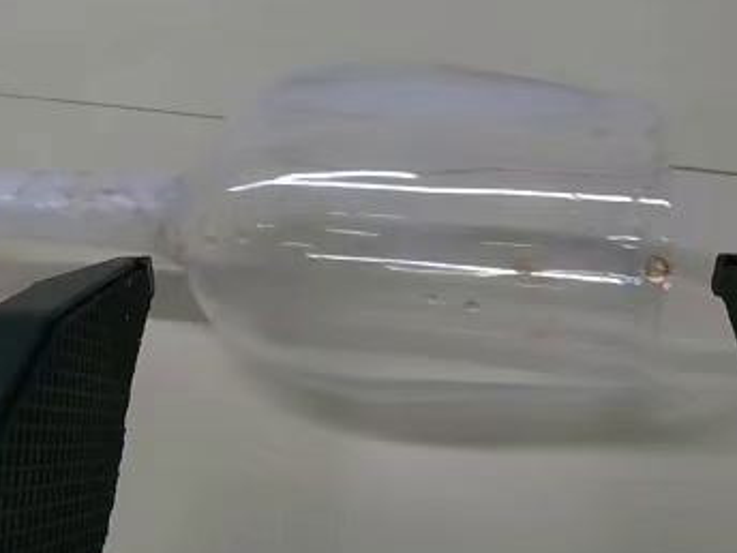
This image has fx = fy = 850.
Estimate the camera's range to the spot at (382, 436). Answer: 0.188 m or so.
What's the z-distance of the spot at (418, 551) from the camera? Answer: Roughly 0.170 m from the viewpoint.
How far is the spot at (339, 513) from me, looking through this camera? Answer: It's about 0.175 m away.
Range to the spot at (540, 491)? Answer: It's roughly 0.179 m from the lens.
